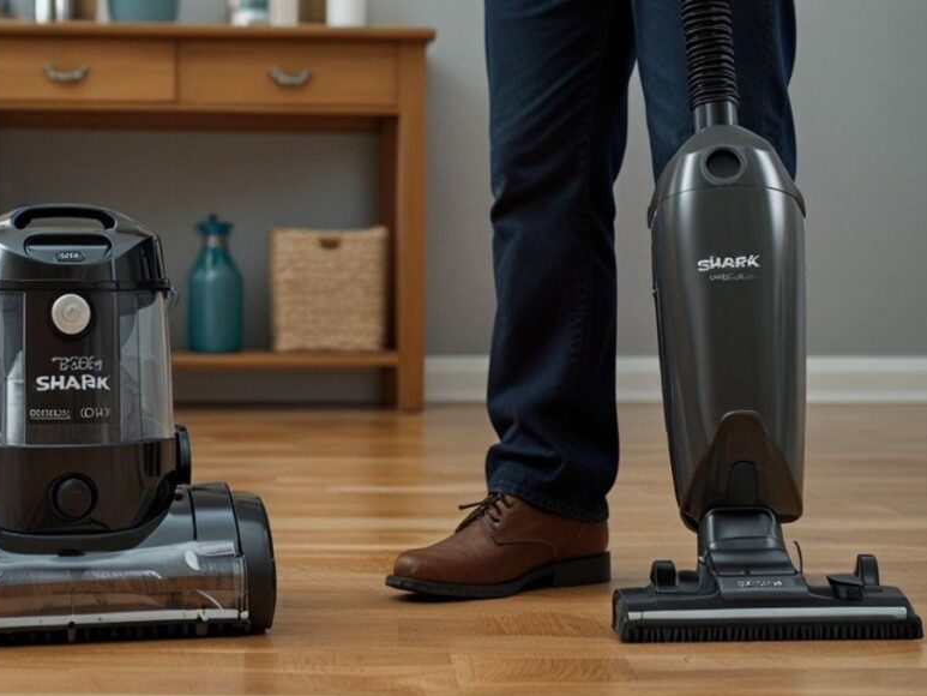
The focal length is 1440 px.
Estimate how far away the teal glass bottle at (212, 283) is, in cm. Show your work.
Edges: (215, 214), (214, 353)
Physical size ≈ 29.7 cm
Size in pixels = √((215 − 214)² + (353 − 214)²) = 139 px
Distance from the camera = focal length × physical size / size in pixels = 1440 × 29.7 / 139 = 307.7 cm
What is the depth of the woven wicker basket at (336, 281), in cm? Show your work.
Edges: (327, 229), (327, 352)
Physical size ≈ 25.9 cm
Size in pixels = 352 − 229 = 123 px
Distance from the camera = focal length × physical size / size in pixels = 1440 × 25.9 / 123 = 303.2 cm
